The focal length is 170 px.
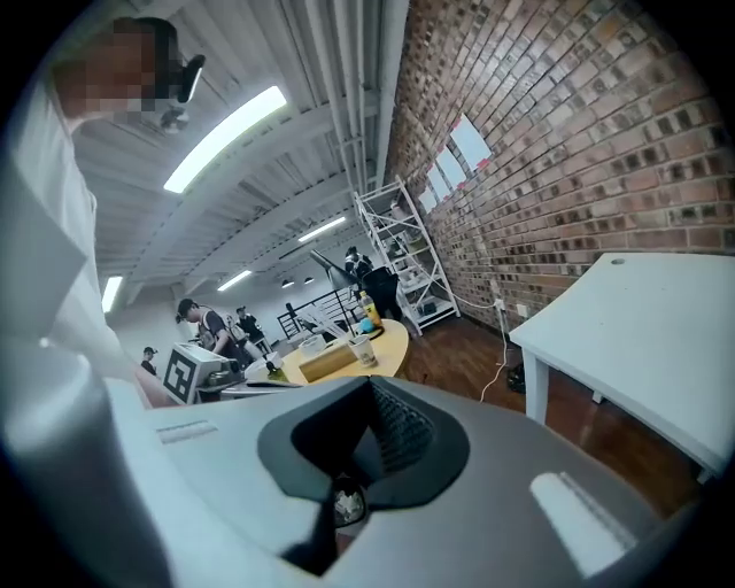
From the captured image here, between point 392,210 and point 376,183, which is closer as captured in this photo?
point 392,210

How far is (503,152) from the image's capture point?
0.592 metres

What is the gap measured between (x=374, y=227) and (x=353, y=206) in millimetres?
2665

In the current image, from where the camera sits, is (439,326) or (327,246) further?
(327,246)

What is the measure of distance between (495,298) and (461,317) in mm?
951

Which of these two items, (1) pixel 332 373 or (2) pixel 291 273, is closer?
(1) pixel 332 373

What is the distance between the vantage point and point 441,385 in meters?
1.241

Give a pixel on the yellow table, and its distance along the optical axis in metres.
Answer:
(385,341), 0.716 metres

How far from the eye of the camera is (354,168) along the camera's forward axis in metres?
2.564

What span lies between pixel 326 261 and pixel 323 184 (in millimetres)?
3047

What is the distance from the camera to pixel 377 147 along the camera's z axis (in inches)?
89.68

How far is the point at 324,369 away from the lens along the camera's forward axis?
63.9 centimetres

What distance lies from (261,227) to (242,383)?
13.121ft

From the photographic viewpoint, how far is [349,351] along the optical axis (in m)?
0.660

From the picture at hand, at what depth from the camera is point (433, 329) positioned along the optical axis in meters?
2.235

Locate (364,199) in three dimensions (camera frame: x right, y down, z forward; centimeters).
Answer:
(-6.4, -119.0, 205.2)

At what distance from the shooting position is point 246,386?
184 millimetres

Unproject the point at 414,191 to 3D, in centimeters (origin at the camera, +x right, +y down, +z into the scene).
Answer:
(52.7, -120.4, 185.4)
